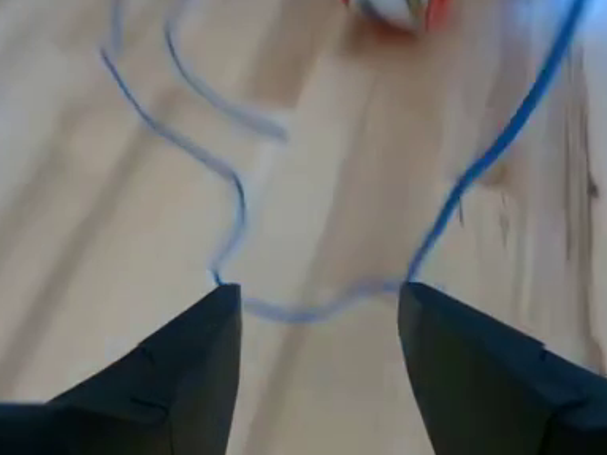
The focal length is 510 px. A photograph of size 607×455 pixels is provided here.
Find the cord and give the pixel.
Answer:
(305, 311)

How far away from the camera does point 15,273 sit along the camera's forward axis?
0.802 ft

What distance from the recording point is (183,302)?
9.46 inches

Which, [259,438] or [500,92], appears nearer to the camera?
[259,438]

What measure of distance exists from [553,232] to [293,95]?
16.4 centimetres

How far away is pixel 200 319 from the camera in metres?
0.084

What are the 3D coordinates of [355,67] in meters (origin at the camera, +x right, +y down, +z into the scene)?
(0.033, -0.103, 0.333)

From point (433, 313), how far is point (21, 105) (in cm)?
31.0

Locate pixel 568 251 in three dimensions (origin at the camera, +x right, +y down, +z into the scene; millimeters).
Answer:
(130, 12, 264)

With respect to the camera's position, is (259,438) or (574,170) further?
(574,170)

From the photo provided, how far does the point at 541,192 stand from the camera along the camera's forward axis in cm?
28.3

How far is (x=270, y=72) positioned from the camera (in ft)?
1.077

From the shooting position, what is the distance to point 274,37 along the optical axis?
0.347 m

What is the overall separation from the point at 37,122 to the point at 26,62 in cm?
6.1

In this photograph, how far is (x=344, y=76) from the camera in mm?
328

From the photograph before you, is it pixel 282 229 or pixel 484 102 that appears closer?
pixel 282 229

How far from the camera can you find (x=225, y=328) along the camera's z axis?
0.084 metres

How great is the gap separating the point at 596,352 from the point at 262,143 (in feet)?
0.637
